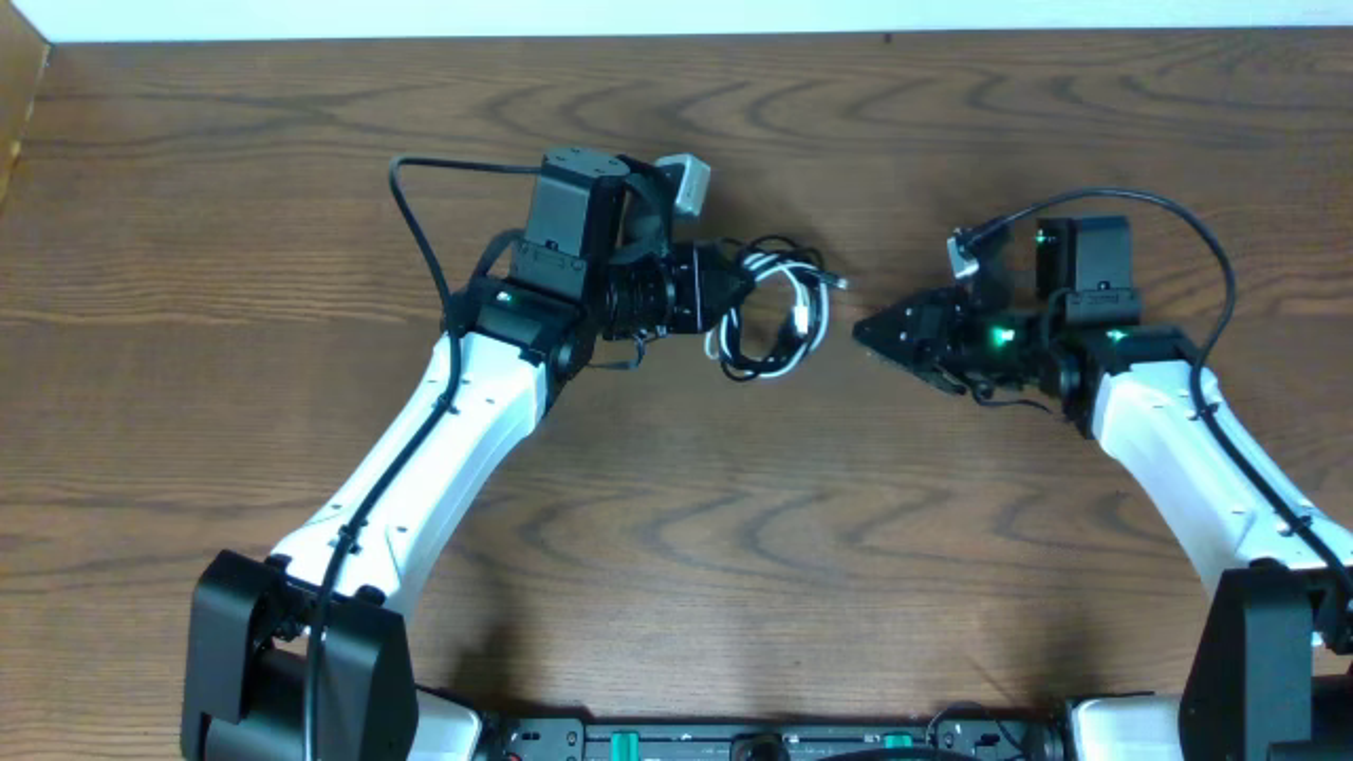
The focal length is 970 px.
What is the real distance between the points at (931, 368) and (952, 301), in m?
0.055
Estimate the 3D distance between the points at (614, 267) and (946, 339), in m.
0.259
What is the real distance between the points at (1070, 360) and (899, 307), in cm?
18.5
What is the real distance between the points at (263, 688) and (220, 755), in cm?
3.4
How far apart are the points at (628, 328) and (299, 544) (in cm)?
29.7
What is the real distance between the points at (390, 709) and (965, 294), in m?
0.512
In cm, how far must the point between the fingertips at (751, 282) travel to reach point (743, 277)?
1.9
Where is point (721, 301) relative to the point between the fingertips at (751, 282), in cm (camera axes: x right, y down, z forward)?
-2.5, 1.8, -2.9
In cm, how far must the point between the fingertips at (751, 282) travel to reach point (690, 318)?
10.7
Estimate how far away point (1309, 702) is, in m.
0.425
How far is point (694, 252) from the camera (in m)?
0.674
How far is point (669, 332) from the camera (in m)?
0.707
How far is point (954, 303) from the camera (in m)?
0.733
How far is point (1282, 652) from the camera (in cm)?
42.2
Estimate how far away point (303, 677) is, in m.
0.465
